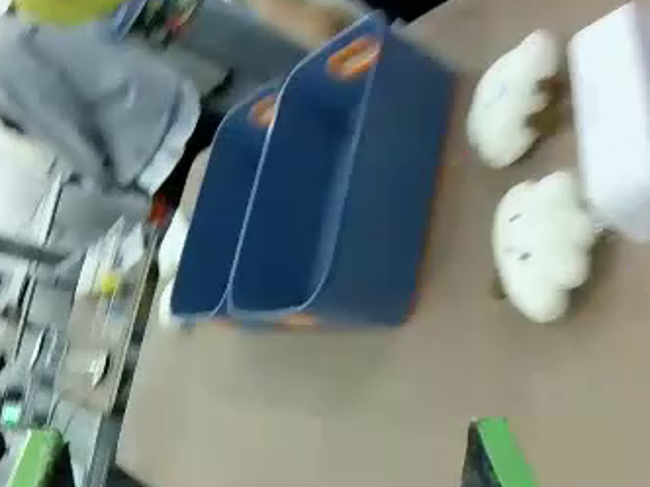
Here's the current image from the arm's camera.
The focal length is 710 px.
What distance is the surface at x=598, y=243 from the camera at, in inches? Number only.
18

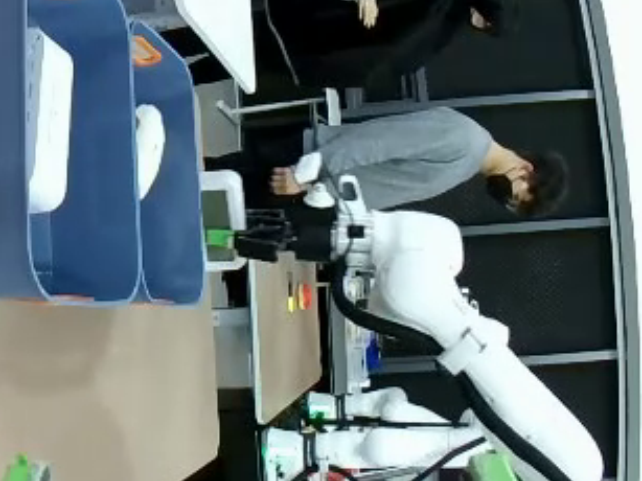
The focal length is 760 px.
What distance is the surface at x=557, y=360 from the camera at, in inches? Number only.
165

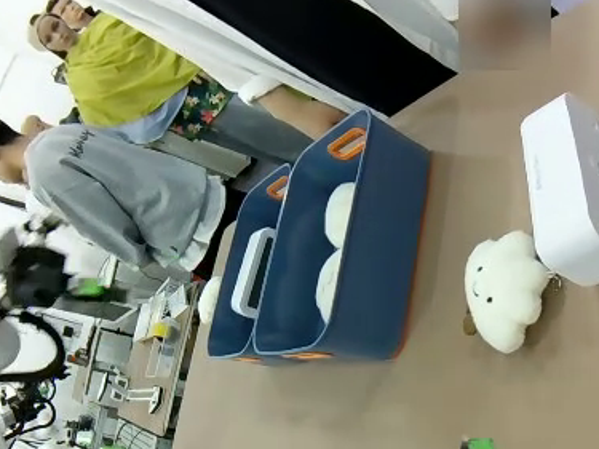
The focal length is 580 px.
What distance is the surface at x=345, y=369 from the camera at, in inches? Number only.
27

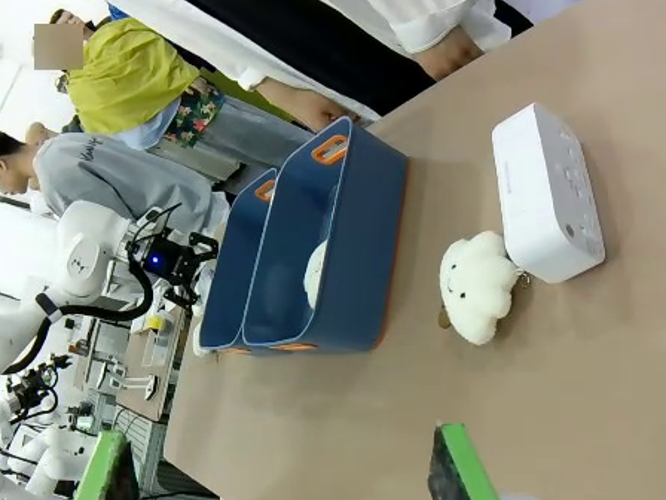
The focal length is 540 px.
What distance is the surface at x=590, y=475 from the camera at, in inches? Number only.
13

